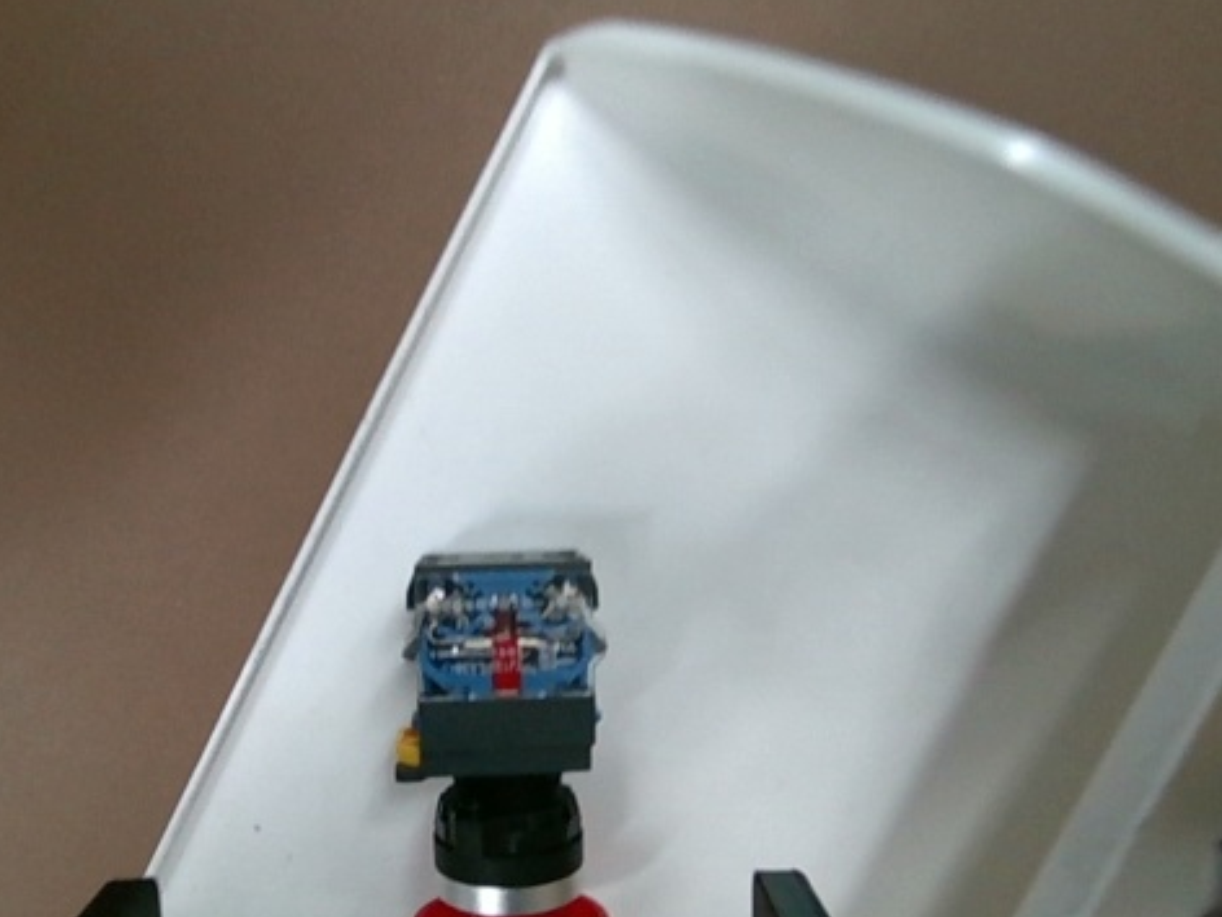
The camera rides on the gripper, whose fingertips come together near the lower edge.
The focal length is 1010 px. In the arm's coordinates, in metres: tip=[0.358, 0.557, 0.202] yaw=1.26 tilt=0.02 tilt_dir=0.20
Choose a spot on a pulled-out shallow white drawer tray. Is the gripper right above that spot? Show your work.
Pulled-out shallow white drawer tray: pixel (780, 420)
Spot straight below the gripper: (472, 767)
Offset right in the image ≈ 0.073 m
Offset up in the image ≈ 0.075 m
Image right, in the arm's axes = (cos(yaw), sin(yaw)) = (cos(1.26), sin(1.26)) = (0.306, 0.952)
Image up, in the arm's axes = (-sin(yaw), cos(yaw)) = (-0.952, 0.306)
Move = offset right × image right + offset up × image up = 0.073 × (0.306, 0.952) + 0.075 × (-0.952, 0.306) = (-0.049, 0.092) m
New position = tip + move = (0.358, 0.557) + (-0.049, 0.092) = (0.309, 0.649) m
Length of the move = √((-0.049)² + 0.092²) = 0.104 m
Lined up (within 0.02 m)? 0.104 ≥ 0.02, so no
